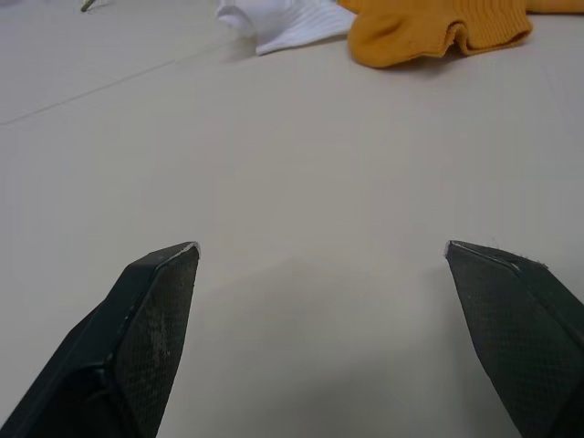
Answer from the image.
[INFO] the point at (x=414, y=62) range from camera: 20 centimetres
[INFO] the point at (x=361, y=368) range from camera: 10 centimetres
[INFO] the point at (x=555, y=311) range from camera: 6 centimetres
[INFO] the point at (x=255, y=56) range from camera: 25 centimetres
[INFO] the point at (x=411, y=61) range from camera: 20 centimetres
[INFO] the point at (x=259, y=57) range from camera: 25 centimetres
